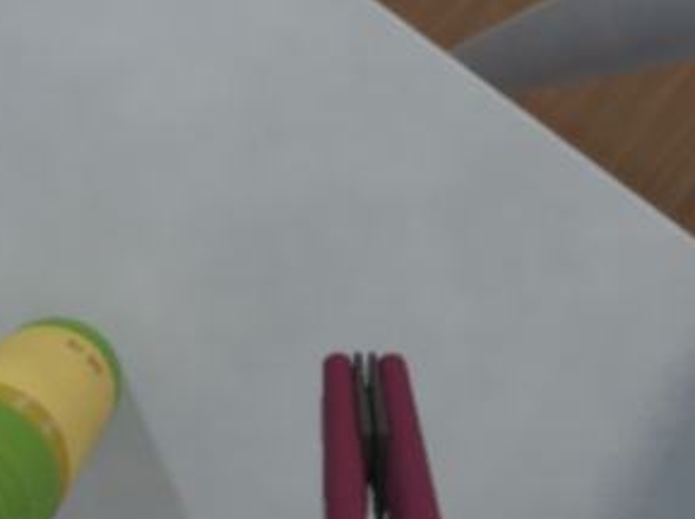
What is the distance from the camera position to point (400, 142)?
28.9 cm

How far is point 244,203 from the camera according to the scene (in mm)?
286

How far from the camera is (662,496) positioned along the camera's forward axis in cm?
32.1

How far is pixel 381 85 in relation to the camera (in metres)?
0.285

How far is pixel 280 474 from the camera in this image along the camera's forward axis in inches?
11.94

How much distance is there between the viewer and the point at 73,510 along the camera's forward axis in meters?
0.297

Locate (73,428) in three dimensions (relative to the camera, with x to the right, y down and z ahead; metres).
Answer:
(-0.079, 0.048, 0.222)

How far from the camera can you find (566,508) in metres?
0.318

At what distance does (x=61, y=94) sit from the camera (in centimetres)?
27.3

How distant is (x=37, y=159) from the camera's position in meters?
0.276
